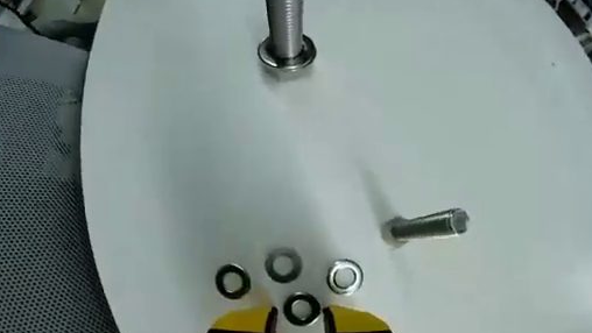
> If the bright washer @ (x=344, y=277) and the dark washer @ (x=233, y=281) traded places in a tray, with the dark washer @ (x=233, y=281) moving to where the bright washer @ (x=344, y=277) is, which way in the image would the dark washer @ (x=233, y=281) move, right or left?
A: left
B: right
B
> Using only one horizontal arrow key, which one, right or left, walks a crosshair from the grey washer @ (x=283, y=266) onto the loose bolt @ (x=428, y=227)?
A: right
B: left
A
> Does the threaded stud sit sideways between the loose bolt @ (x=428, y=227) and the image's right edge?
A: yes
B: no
B
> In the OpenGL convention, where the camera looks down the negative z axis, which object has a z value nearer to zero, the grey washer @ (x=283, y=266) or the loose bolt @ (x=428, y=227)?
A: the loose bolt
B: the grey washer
A
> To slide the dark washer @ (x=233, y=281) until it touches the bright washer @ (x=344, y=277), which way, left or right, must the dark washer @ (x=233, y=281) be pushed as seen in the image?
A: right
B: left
A
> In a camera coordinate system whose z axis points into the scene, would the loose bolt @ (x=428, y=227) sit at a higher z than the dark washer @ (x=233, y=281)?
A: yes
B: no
B
